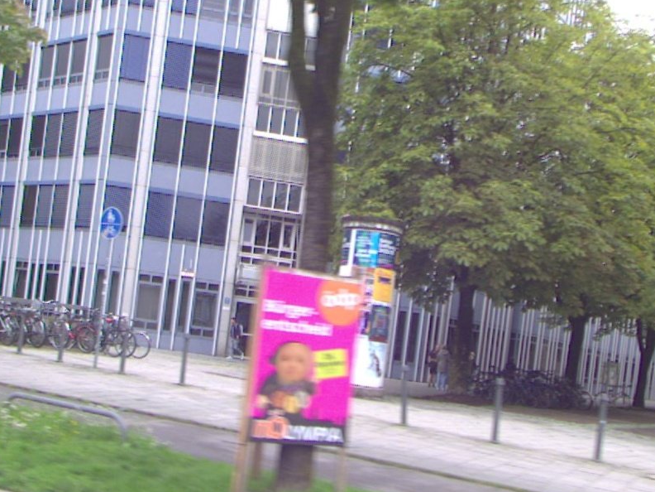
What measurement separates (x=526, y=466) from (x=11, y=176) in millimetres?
34469

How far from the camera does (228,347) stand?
3621 centimetres

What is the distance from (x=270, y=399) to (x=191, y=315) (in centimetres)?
2963

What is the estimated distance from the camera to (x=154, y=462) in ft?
23.3

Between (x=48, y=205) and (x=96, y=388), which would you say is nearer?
(x=96, y=388)

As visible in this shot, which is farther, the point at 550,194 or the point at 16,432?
the point at 550,194

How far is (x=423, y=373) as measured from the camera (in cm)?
3629

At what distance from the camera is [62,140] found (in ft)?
121

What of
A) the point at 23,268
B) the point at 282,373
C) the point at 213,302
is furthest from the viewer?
the point at 23,268

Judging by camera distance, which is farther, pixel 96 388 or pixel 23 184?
pixel 23 184

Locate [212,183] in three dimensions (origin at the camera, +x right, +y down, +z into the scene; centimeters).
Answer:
(-493, -253, 3552)

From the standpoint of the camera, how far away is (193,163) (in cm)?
3545

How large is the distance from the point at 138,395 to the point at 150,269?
2288 centimetres

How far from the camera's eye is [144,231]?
34.9 meters

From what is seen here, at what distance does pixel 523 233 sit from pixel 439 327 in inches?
688

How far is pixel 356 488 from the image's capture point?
271 inches

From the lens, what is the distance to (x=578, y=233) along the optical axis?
68.4ft

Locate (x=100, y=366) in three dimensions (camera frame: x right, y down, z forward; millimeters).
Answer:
(-4951, 2512, 17517)

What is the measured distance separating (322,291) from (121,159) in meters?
30.5

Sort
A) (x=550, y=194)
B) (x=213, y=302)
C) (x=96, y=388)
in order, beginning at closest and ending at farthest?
1. (x=96, y=388)
2. (x=550, y=194)
3. (x=213, y=302)

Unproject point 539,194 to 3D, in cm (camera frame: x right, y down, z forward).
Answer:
(496, -112, 1946)

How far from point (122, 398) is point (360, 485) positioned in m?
5.49

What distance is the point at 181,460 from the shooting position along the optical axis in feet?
24.4
